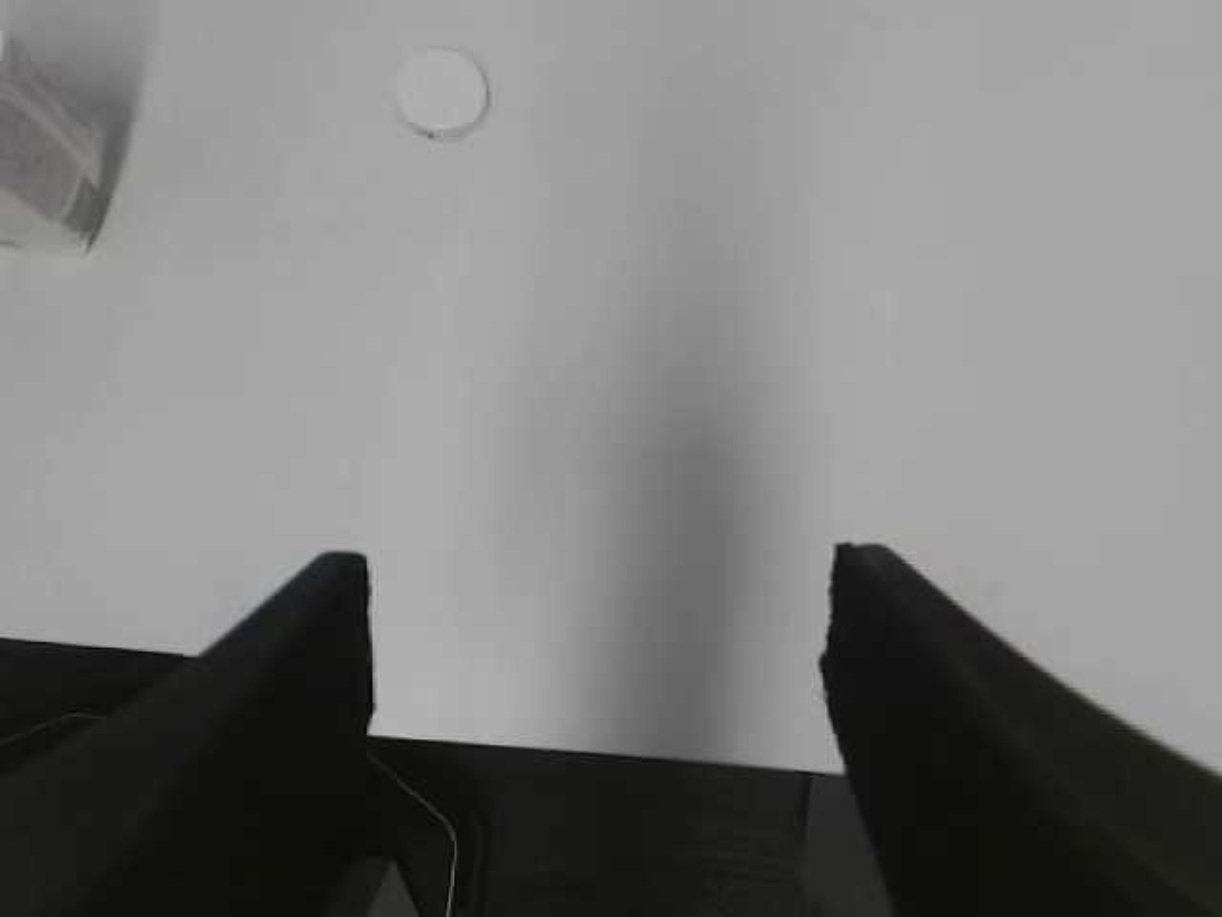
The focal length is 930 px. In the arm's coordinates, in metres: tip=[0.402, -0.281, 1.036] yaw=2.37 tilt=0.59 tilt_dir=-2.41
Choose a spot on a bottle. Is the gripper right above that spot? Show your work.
Bottle: pixel (42, 161)
Where the gripper would land: (569, 592)
Offset right in the picture ≈ -0.187 m
Offset up in the picture ≈ 0.155 m
Picture right, in the arm's axes = (cos(yaw), sin(yaw)) = (cos(2.37), sin(2.37)) = (-0.717, 0.697)
Picture up, in the arm's axes = (-sin(yaw), cos(yaw)) = (-0.697, -0.717)
Move = offset right × picture right + offset up × picture up = -0.187 × (-0.717, 0.697) + 0.155 × (-0.697, -0.717) = (0.026, -0.241) m
Target = tip + move = (0.402, -0.281) + (0.026, -0.241) = (0.428, -0.522) m
Length of the move = √(0.026² + (-0.241)²) = 0.242 m
Lined up (within 0.02 m)? 0.242 ≥ 0.02, so no
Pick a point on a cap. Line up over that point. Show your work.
Cap: pixel (442, 90)
Where the gripper would land: (569, 592)
Offset right in the picture ≈ -0.054 m
Offset up in the picture ≈ 0.214 m
Picture right, in the arm's axes = (cos(yaw), sin(yaw)) = (cos(2.37), sin(2.37)) = (-0.717, 0.697)
Picture up, in the arm's axes = (-sin(yaw), cos(yaw)) = (-0.697, -0.717)
Move = offset right × picture right + offset up × picture up = -0.054 × (-0.717, 0.697) + 0.214 × (-0.697, -0.717) = (-0.110, -0.191) m
Target = tip + move = (0.402, -0.281) + (-0.110, -0.191) = (0.292, -0.472) m
Length of the move = √((-0.110)² + (-0.191)²) = 0.220 m
Lined up to begin with (within 0.02 m)? 0.220 ≥ 0.02, so no
